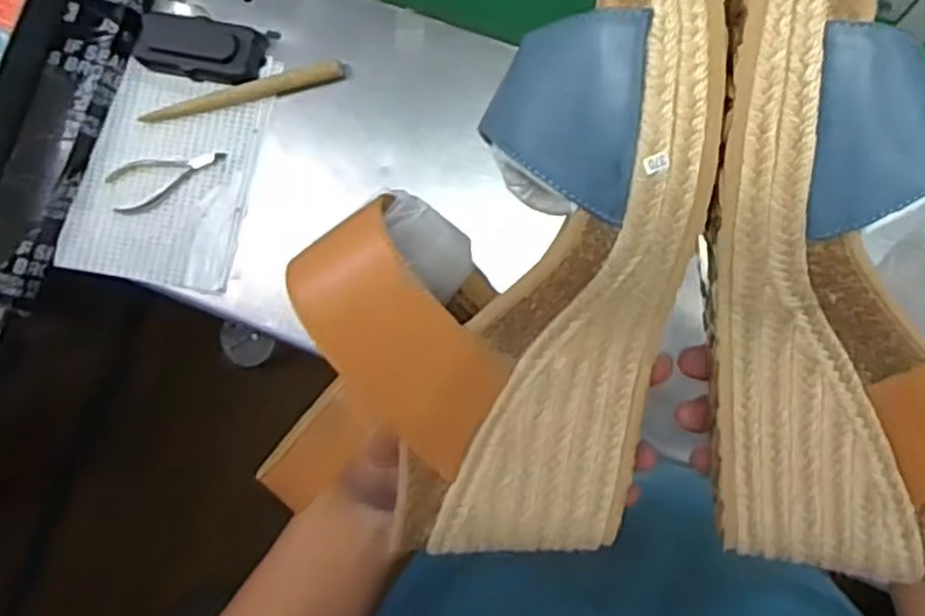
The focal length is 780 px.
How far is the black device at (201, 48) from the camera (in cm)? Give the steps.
Edge pixels: (137, 35), (266, 63)
Physical size ~ 11.1 cm
Size in the image = sqrt((266 - 137)**2 + (63 - 35)**2) = 132 px
Depth = focal length * physical size / size in the image = 780 * 11.1 / 132 = 65.6 cm
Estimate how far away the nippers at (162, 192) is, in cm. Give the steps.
Edge pixels: (106, 183), (226, 153)
Physical size ~ 10.4 cm
Size in the image = sqrt((226 - 106)**2 + (183 - 153)**2) = 124 px
Depth = focal length * physical size / size in the image = 780 * 10.4 / 124 = 65.4 cm
